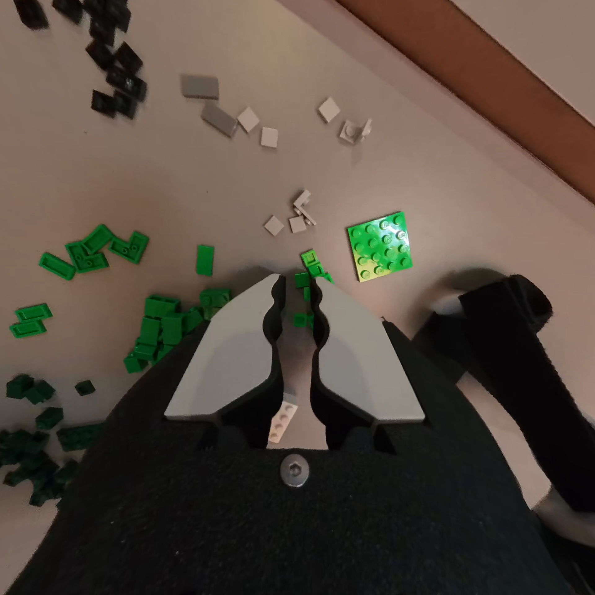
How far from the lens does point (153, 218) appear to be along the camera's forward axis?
133 millimetres

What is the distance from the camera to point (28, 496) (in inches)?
7.02

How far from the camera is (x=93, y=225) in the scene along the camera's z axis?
0.434 feet

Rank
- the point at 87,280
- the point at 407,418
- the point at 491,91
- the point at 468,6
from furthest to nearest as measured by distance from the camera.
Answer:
the point at 87,280
the point at 491,91
the point at 468,6
the point at 407,418

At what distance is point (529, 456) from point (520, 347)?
0.532ft

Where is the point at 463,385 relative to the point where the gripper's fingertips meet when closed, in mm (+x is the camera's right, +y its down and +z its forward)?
(117, 72, 32)

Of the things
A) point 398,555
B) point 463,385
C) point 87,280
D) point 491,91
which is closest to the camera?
point 398,555

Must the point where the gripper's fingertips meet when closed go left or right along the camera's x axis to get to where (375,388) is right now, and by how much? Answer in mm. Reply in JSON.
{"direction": "right", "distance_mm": 22}

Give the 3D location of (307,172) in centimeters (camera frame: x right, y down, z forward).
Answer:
(0.5, -6.6, 13.2)

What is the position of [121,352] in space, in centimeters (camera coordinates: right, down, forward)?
(-10.8, 3.4, 15.3)

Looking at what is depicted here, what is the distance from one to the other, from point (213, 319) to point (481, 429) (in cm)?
8.7

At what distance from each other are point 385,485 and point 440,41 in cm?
16.2

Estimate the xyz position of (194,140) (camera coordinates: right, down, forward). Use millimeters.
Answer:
(-51, -78, 124)

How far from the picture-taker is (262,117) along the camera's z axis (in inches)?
4.85

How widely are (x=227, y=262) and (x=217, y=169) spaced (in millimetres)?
48

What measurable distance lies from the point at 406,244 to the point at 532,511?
0.458 ft

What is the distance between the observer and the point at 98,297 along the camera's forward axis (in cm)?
14.3

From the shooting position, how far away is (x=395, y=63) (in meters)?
0.120

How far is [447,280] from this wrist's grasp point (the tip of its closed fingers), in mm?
92

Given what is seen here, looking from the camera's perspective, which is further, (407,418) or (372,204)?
(372,204)

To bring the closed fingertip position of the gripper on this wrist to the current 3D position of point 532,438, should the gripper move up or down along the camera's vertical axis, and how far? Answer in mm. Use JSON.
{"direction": "down", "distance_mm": 70}

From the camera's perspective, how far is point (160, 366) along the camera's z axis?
7.6 centimetres

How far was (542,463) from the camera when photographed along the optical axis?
0.349 ft

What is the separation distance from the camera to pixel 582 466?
0.095m

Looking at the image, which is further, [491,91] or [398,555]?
[491,91]

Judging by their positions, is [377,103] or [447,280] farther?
[447,280]

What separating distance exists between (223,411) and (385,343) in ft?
0.181
